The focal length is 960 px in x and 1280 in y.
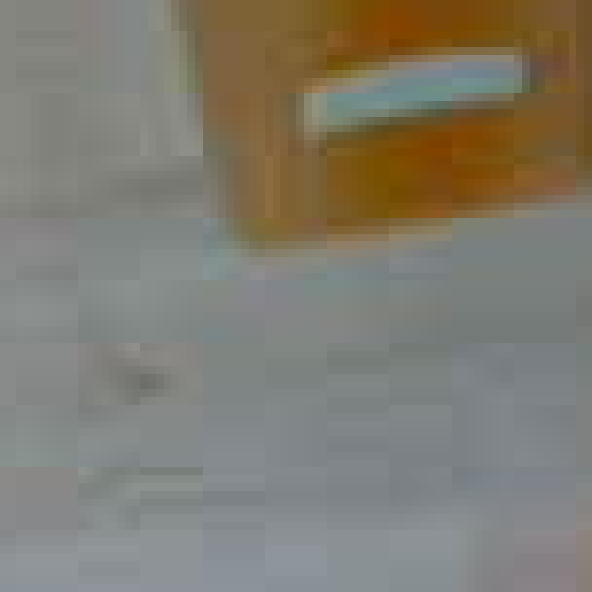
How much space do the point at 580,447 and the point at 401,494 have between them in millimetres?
32

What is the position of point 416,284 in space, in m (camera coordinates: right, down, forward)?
(0.018, -0.001, 0.142)

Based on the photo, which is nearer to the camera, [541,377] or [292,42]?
[292,42]

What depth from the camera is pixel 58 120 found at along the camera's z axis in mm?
123

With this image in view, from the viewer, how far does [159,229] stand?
134 mm

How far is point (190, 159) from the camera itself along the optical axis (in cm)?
12.7

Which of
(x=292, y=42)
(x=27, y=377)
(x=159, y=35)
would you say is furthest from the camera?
(x=27, y=377)

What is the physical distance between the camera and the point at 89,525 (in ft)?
0.579

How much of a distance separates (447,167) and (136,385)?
77 mm

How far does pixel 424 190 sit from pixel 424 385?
0.066m

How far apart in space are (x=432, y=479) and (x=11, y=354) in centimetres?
7.3

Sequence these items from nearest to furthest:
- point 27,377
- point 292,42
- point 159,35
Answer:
1. point 292,42
2. point 159,35
3. point 27,377

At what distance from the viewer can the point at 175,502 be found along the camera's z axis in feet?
0.568

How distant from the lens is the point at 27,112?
12.2 centimetres

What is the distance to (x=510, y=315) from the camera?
0.478 feet

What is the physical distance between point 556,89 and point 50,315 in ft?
0.273

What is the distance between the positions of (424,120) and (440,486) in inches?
3.67

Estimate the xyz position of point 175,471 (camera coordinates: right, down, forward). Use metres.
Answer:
(-0.021, 0.022, 0.168)

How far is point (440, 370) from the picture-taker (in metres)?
0.153

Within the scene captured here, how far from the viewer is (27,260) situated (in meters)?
0.137

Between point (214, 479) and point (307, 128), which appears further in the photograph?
point (214, 479)

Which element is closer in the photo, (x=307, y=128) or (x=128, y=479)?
(x=307, y=128)

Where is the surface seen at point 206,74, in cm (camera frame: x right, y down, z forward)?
(-0.9, -1.6, 9.3)
